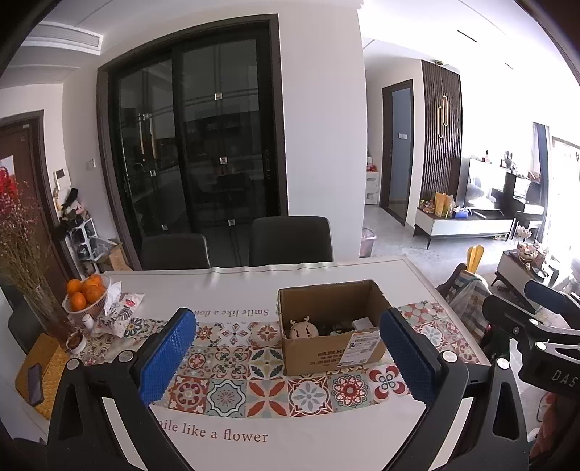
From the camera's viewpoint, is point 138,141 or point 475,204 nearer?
point 138,141

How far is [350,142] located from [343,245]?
840 mm

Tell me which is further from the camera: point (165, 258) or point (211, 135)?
point (211, 135)

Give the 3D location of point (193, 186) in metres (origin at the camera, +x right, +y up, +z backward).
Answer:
(-0.753, 0.478, -1.634)

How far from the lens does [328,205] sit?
5.460ft

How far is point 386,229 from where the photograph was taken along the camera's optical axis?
2904 mm

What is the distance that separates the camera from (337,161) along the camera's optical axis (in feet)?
4.948

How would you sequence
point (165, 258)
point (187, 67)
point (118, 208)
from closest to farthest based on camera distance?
point (165, 258)
point (187, 67)
point (118, 208)

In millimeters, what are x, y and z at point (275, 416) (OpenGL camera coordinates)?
(-25, -355, -365)

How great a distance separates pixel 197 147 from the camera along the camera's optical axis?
149.6 cm

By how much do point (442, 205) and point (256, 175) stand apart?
2.121 meters

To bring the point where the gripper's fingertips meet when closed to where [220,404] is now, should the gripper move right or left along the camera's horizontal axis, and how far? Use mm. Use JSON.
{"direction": "left", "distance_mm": 148}

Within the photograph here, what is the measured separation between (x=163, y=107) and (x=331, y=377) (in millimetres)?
1987

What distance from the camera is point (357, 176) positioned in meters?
1.567

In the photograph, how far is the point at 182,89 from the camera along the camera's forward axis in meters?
1.251

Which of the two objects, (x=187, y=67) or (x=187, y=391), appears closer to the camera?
(x=187, y=391)

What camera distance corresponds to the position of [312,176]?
155.1cm

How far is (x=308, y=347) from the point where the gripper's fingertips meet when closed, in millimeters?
315

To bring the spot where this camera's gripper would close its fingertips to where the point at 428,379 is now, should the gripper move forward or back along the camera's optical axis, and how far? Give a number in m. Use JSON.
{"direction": "back", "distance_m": 0.071}

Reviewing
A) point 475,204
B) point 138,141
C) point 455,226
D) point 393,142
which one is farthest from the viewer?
point 393,142

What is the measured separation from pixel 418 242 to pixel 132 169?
3.274 m

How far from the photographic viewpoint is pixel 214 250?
1.909 m

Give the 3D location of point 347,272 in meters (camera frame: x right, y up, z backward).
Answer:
(0.226, -0.099, -0.815)

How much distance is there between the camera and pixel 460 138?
6.609 ft

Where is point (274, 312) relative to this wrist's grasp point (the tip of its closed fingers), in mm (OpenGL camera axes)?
(-39, -166, -525)

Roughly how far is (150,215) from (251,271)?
1.510 meters

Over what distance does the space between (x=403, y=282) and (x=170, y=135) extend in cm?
184.2
